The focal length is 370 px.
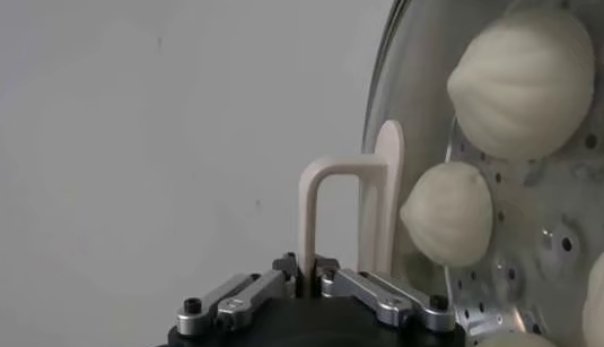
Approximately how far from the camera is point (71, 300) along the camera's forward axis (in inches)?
22.53

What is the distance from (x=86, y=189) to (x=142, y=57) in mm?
215

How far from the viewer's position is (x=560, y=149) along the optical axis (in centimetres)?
20.5

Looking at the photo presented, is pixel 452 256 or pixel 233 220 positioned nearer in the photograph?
pixel 452 256

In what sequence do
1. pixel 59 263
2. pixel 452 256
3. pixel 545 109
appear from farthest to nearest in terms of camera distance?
pixel 59 263
pixel 452 256
pixel 545 109

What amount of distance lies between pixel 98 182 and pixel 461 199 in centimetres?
50.0

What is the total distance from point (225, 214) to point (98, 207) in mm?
194

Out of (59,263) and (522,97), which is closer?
(522,97)

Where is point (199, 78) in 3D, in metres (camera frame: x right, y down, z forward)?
(-0.145, -0.133, 0.516)

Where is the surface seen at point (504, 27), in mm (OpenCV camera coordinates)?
(103, -74, 195)

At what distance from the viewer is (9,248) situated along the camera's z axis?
55.6 cm

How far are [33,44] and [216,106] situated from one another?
0.900ft

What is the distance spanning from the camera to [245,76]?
51.6 cm

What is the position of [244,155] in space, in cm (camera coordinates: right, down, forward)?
(-8.4, -2.6, 53.7)

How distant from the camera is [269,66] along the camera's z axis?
514 millimetres

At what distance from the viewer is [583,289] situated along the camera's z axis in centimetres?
19.0

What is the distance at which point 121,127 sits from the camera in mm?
526

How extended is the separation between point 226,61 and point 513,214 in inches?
15.83

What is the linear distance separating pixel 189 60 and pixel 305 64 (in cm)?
16.2

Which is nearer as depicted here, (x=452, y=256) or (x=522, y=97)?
(x=522, y=97)

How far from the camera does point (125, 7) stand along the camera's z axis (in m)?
0.497

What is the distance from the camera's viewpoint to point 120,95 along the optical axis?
0.519 metres

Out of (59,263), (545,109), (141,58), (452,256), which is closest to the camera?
(545,109)
